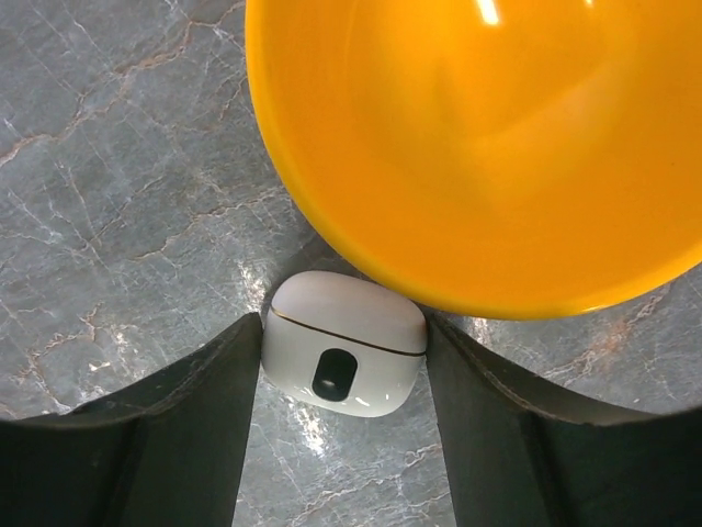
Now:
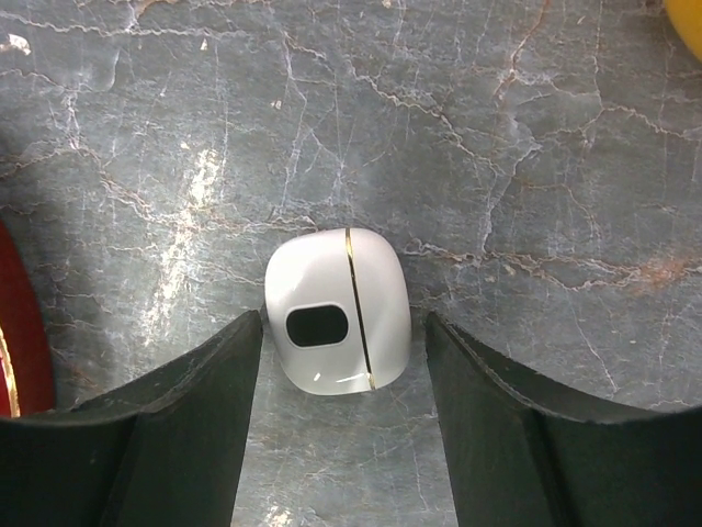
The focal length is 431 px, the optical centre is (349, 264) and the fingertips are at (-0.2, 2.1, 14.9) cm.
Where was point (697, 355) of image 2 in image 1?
[699, 372]
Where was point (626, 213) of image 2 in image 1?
[545, 324]
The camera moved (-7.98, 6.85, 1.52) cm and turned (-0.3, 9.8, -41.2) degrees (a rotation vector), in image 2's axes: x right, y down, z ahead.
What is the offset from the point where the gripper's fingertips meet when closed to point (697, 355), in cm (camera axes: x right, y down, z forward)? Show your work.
In image 1: (699, 372)
Lens distortion: small
With the camera's turn undone = (699, 372) rotated by (0.3, -9.8, 41.2) degrees = (459, 521)
Parallax in x = 459 - 697 = -238 px
Pixels from centre = 459 - 349 = 110 px
Depth = (focal length * move right - pixels from centre * move ahead) / parallax = (431 * (-7.98) - 110 * 1.52) / (-238) = (-3439.38 - 167.2) / (-238) = -3606.58 / (-238) = 15.2 cm
Right of the camera ~ 12.5 cm
Down from the camera ~ 3.2 cm
From the fingertips = (right, down, depth) - fingertips = (12.5, 3.2, 15.2) - (-0.2, 2.1, 14.9) = (12.7, 1.1, 0.3) cm
Would closing now pinch that exact spot? no
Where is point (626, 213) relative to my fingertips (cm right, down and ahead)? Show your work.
In image 1: (545, 324)
Lens distortion: small
With the camera's turn undone = (545, 324) rotated by (0.3, -9.8, 41.2) degrees = (386, 403)
Parallax in x = 386 - 626 = -240 px
Pixels from centre = 386 - 349 = 37 px
Depth = (focal length * move right - pixels from centre * move ahead) / parallax = (431 * (-7.98) - 37 * 1.52) / (-240) = (-3439.38 - 56.24) / (-240) = -3495.62 / (-240) = 14.6 cm
Right of the camera = (x - centre x) * depth / focal length = (626 - 349) * 14.6 / 431 = 9.4 cm
Down from the camera = (y - centre y) * depth / focal length = (213 - 264) * 14.6 / 431 = -1.7 cm
From the fingertips = (right, down, depth) - fingertips = (9.4, -1.7, 14.6) - (-0.2, 2.1, 14.9) = (9.6, -3.8, -0.3) cm
Would closing now pinch that exact spot? no
